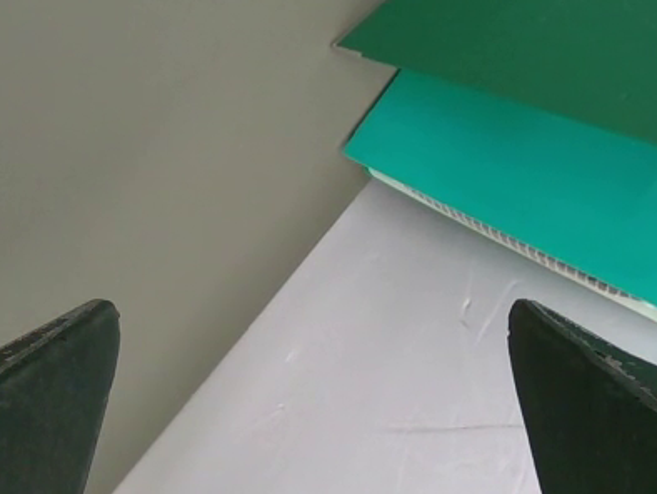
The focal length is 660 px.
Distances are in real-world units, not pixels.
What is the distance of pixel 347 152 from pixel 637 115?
21.9cm

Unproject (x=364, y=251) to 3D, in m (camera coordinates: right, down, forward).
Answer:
(0.033, 0.003, 0.598)

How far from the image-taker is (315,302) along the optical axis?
1.897ft

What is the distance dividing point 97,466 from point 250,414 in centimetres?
13.2

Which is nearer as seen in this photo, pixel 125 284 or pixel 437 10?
pixel 125 284

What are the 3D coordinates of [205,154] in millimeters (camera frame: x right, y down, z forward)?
(-79, -59, 417)

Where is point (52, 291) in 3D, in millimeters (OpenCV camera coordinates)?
(-156, 25, 368)

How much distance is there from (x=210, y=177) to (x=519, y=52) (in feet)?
0.709

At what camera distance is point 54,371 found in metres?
0.114

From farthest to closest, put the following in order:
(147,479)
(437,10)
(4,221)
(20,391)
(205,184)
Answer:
(147,479) → (437,10) → (205,184) → (4,221) → (20,391)

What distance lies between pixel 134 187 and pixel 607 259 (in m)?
0.309

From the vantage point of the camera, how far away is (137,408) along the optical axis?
0.453m

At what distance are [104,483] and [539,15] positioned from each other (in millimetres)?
436

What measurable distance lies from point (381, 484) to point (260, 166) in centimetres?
24.2

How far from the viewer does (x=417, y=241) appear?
586 millimetres

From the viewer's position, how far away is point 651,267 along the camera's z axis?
0.427 meters

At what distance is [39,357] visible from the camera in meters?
0.108

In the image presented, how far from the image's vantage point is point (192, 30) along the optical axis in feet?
1.234

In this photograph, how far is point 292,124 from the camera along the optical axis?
1.537 ft

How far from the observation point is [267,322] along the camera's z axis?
56.5 cm

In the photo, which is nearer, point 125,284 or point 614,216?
point 125,284

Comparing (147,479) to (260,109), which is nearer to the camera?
(260,109)

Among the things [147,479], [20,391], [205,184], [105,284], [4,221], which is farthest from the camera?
[147,479]
